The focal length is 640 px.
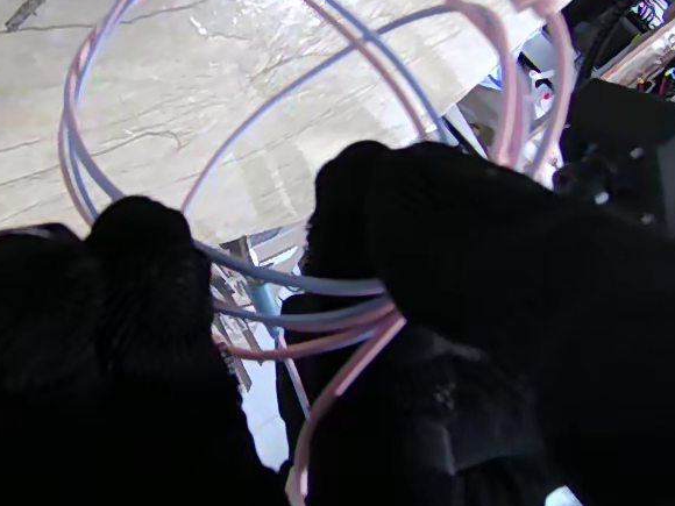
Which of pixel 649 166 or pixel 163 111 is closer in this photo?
pixel 649 166

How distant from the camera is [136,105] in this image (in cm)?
39.2

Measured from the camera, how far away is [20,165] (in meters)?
0.357

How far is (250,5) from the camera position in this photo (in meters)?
0.385

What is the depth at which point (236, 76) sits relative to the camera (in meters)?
0.452

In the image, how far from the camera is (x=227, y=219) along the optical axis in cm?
74.2

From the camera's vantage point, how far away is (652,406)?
0.208 feet

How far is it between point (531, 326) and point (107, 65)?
32.2 centimetres

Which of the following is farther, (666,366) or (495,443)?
(495,443)

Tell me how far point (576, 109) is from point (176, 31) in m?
0.233

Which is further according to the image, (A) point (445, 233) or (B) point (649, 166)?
(B) point (649, 166)

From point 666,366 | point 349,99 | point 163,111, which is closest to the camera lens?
point 666,366

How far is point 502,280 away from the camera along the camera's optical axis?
7.7 cm

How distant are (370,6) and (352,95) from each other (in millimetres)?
159

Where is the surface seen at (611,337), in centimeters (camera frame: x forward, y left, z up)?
(6.7, -2.5, -0.8)

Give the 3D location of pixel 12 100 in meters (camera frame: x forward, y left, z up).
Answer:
(0.303, 0.169, 0.080)

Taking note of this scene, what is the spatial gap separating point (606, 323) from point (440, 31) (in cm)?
65.2

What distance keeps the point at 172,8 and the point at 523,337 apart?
31.6cm

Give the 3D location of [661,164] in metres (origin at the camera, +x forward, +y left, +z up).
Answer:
(0.198, -0.088, 0.025)

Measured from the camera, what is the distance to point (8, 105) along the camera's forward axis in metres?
0.305

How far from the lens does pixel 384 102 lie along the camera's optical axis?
756mm

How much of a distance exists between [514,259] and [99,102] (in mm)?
341

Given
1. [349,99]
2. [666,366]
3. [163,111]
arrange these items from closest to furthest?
[666,366]
[163,111]
[349,99]
